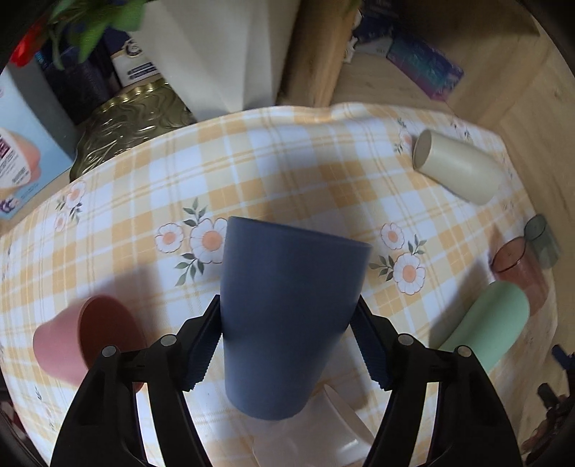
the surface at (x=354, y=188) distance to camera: 0.199 m
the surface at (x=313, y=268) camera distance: 0.074 m
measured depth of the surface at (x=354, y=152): 0.211 m
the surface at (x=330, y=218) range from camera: 0.185 m
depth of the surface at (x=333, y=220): 0.185 m
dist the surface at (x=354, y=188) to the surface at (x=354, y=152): 0.045 m
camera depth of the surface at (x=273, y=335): 0.080 m
